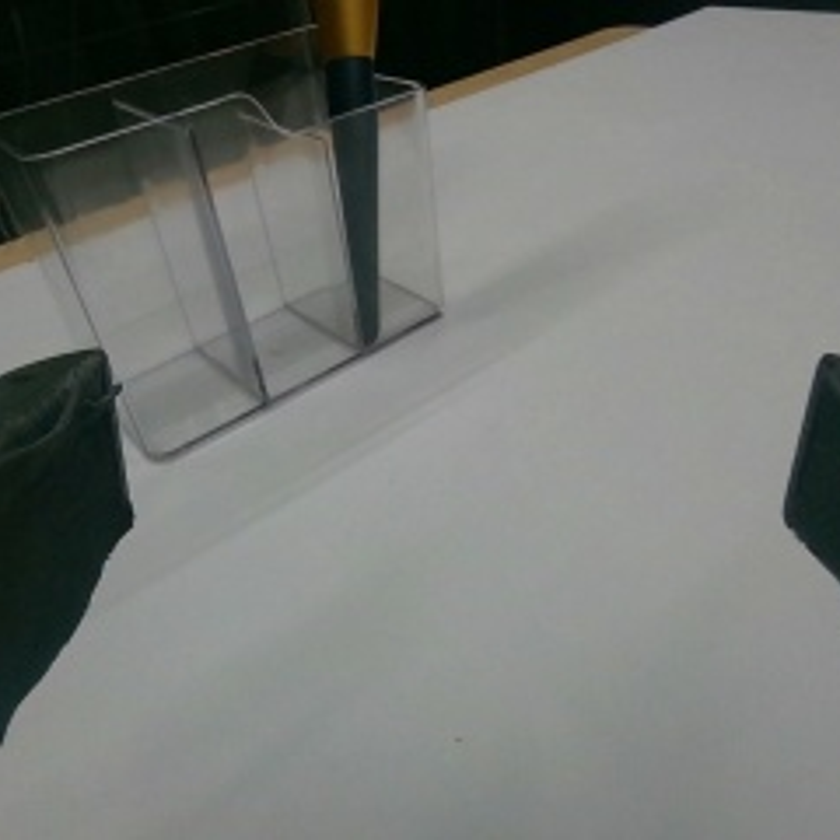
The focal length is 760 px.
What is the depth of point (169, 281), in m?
0.223
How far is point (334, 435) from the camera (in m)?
0.247
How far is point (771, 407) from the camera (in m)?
0.230
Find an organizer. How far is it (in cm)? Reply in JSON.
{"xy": [169, 169], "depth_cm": 20.9}
